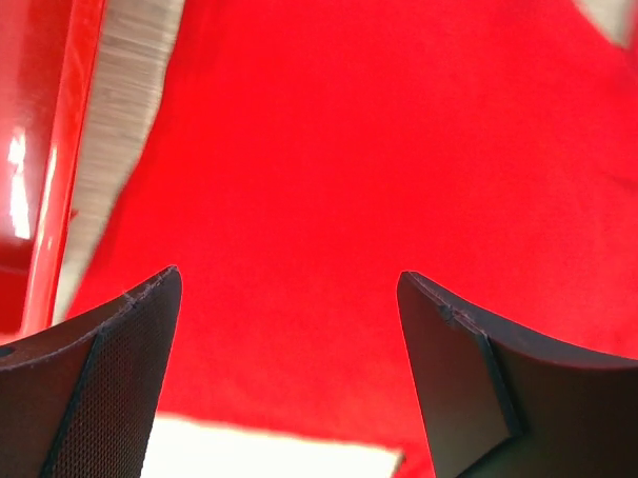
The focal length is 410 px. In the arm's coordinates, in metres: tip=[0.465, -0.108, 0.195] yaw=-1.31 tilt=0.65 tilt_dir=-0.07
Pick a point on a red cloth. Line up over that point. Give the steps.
Red cloth: pixel (360, 127)
Spot straight below the gripper: (238, 191)
Error right in the picture: about 0.097 m
Error up in the picture: about 0.048 m
Picture right, in the arm's axes = (cos(yaw), sin(yaw)) = (cos(-1.31), sin(-1.31)) = (0.258, -0.966)
Picture up, in the arm's axes = (-sin(yaw), cos(yaw)) = (0.966, 0.258)
Move = error right * picture right + error up * picture up = 0.097 * (0.258, -0.966) + 0.048 * (0.966, 0.258) = (0.071, -0.081) m
New position = tip + move = (0.465, -0.108) + (0.071, -0.081) = (0.536, -0.189) m
Length of the move = sqrt(0.071^2 + (-0.081)^2) = 0.108 m
Lined up to begin with (within 0.02 m)? 0.108 >= 0.02, so no
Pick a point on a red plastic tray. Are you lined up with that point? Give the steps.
Red plastic tray: pixel (31, 22)
Spot straight below the gripper: (238, 191)
Error right in the picture: about -0.124 m
Error up in the picture: about 0.112 m
Picture right, in the arm's axes = (cos(yaw), sin(yaw)) = (cos(-1.31), sin(-1.31)) = (0.258, -0.966)
Picture up, in the arm's axes = (-sin(yaw), cos(yaw)) = (0.966, 0.258)
Move = error right * picture right + error up * picture up = -0.124 * (0.258, -0.966) + 0.112 * (0.966, 0.258) = (0.076, 0.149) m
New position = tip + move = (0.465, -0.108) + (0.076, 0.149) = (0.541, 0.041) m
Length of the move = sqrt(0.076^2 + 0.149^2) = 0.167 m
Lined up (within 0.02 m)? 0.167 >= 0.02, so no
